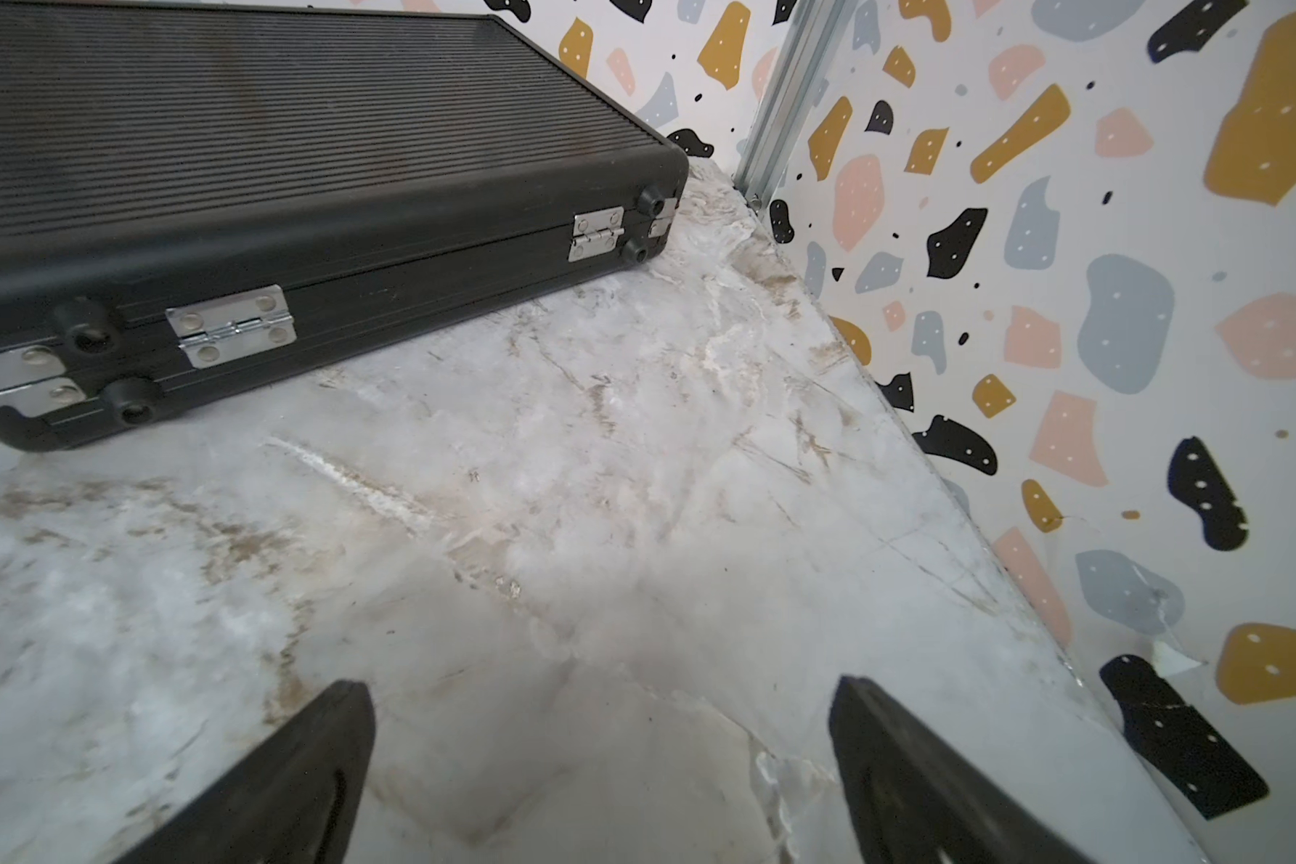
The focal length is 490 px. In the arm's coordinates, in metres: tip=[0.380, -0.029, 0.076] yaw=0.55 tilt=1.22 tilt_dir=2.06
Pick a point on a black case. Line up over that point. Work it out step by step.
Black case: pixel (167, 157)
Going straight down, the gripper lands at: (567, 773)
Error right in the image ≈ -0.158 m
Error up in the image ≈ 0.148 m
Image right, in the arm's axes = (cos(yaw), sin(yaw)) = (cos(0.55), sin(0.55)) = (0.853, 0.523)
Image up, in the arm's axes = (-sin(yaw), cos(yaw)) = (-0.523, 0.853)
Move = error right * image right + error up * image up = -0.158 * (0.853, 0.523) + 0.148 * (-0.523, 0.853) = (-0.212, 0.044) m
Target = tip + move = (0.380, -0.029) + (-0.212, 0.044) = (0.168, 0.015) m
Length of the move = sqrt((-0.212)^2 + 0.044^2) = 0.217 m
Lined up to begin with (within 0.02 m)? 0.217 >= 0.02, so no
